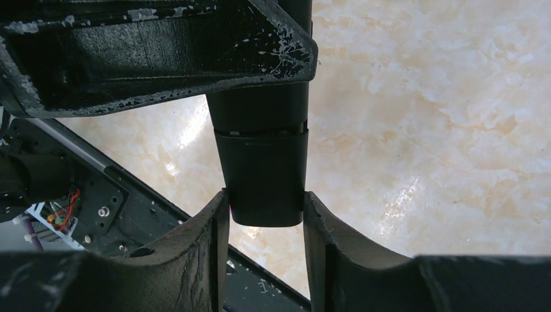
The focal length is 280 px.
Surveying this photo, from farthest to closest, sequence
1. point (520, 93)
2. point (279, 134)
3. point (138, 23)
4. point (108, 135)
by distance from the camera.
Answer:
point (108, 135) → point (520, 93) → point (279, 134) → point (138, 23)

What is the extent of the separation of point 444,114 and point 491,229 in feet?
0.423

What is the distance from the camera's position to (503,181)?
0.282 m

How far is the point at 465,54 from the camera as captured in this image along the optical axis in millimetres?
280

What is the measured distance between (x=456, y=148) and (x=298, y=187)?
23.6cm

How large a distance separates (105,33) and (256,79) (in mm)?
43

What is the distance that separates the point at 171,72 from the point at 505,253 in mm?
359

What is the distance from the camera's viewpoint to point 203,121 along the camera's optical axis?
340 millimetres

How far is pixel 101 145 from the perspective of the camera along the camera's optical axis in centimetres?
37.2

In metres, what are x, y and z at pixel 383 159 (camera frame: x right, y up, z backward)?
(0.117, -0.002, -0.303)

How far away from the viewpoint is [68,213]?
0.371 meters

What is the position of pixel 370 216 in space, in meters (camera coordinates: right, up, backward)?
(0.105, -0.064, -0.311)

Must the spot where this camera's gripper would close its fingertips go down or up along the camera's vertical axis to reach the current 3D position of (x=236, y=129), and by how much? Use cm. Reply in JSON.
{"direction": "up", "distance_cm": 3.2}

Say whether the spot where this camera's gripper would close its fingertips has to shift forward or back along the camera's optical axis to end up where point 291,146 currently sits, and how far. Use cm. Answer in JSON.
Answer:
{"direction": "back", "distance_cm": 3.1}

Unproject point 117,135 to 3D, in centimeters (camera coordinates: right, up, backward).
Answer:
(-20.7, 2.9, -36.6)

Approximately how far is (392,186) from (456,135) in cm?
8.2

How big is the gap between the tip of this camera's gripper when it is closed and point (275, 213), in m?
0.012

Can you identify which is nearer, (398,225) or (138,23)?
(138,23)

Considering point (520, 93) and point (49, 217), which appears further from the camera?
point (49, 217)

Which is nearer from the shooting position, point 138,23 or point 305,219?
point 138,23

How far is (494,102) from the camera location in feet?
0.912

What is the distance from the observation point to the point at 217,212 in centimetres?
11.0

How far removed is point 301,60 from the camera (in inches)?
3.42

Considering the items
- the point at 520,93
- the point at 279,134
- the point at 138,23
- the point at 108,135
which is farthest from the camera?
the point at 108,135

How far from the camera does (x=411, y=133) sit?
29.6 centimetres

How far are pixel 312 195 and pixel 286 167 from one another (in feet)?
0.074

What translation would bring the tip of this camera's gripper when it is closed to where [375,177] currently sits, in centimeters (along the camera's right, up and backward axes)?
(11.3, 0.0, -15.7)
